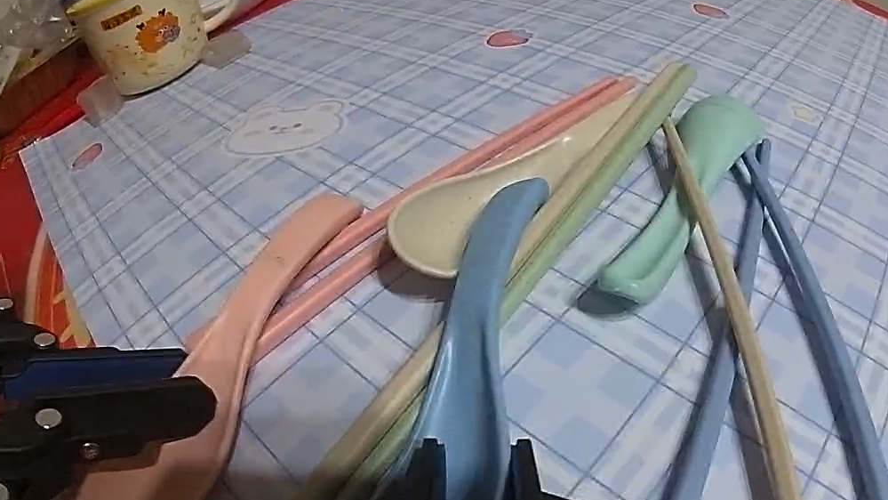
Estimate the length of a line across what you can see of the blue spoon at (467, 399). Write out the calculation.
Physical span ≈ 2.0 cm
Edge pixels: (425, 393), (503, 405)
Span in the image = √((503 − 425)² + (405 − 393)²) = 79 px
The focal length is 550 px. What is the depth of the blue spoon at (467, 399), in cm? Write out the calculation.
Depth = focal length × physical span ÷ span in the image = 550 × 2.0 ÷ 79 = 13.9 cm
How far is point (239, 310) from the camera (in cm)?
15.6
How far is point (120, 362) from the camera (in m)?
0.135
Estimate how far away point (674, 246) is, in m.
0.164
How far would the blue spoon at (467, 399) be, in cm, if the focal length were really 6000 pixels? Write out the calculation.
Depth = focal length × physical span ÷ span in the image = 6000 × 2.0 ÷ 79 = 151.9 cm
